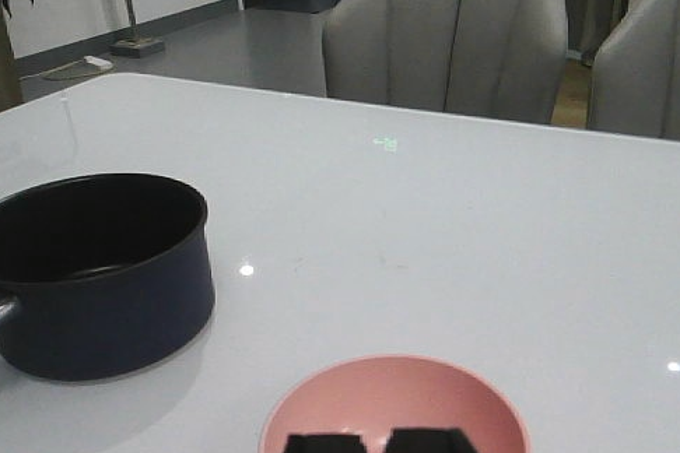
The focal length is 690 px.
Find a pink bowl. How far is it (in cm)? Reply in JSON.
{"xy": [368, 396], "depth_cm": 40.2}
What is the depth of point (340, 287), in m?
0.573
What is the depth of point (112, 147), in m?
0.859
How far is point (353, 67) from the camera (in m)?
1.395
